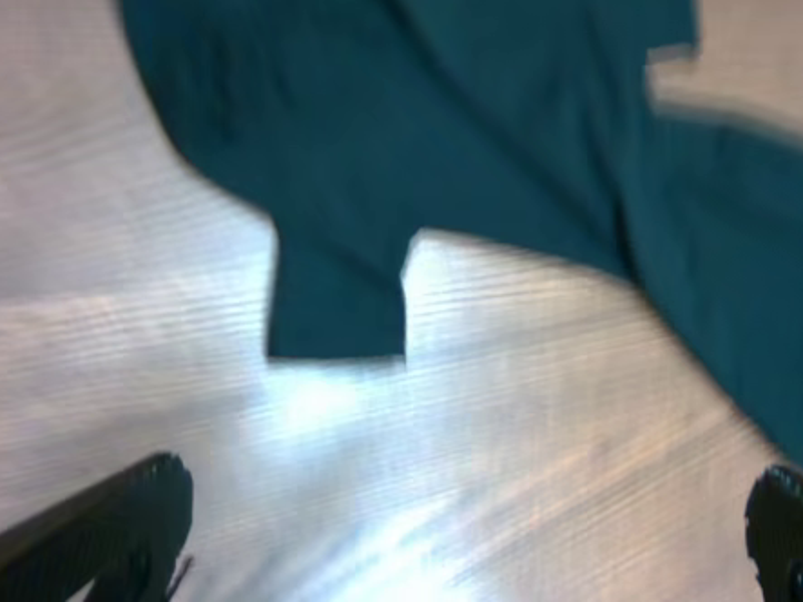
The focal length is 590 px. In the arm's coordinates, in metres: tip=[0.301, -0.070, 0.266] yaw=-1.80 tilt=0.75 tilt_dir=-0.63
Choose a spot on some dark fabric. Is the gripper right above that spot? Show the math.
Dark fabric: pixel (396, 87)
Where the gripper would land: (311, 431)
Gap right in the image ~ 0.040 m
Gap up in the image ~ 0.229 m
Image right, in the arm's axes = (cos(yaw), sin(yaw)) = (cos(-1.80), sin(-1.80)) = (-0.227, -0.974)
Image up, in the arm's axes = (-sin(yaw), cos(yaw)) = (0.974, -0.227)
Move = gap right * image right + gap up * image up = 0.040 * (-0.227, -0.974) + 0.229 * (0.974, -0.227) = (0.214, -0.091) m
New position = tip + move = (0.301, -0.070) + (0.214, -0.091) = (0.515, -0.161) m
Distance to move = sqrt(0.214**2 + (-0.091)**2) = 0.233 m
Lined up (within 0.02 m)? 0.233 >= 0.02, so no
